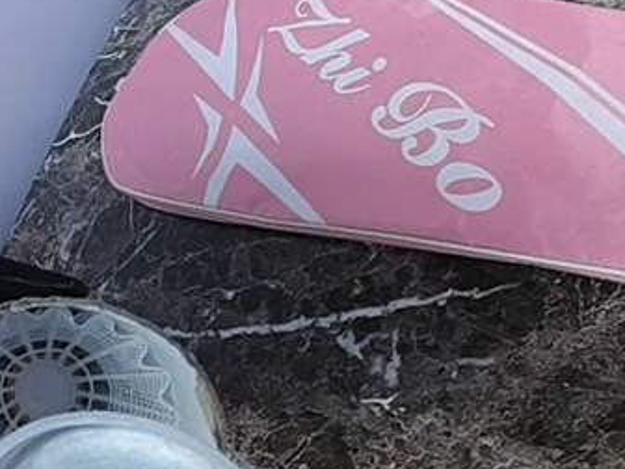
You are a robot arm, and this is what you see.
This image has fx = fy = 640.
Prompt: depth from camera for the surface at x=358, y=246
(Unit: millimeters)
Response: 333 millimeters.

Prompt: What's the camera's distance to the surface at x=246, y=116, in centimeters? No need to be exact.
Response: Depth: 44 centimeters.

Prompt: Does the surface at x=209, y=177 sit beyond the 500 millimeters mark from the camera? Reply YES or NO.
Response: NO

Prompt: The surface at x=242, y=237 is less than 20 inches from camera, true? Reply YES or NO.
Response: YES

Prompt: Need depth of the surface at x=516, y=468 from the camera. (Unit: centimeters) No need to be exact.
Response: Somewhere near 23 centimeters.

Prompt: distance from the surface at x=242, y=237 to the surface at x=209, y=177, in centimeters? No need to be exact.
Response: 5 centimeters

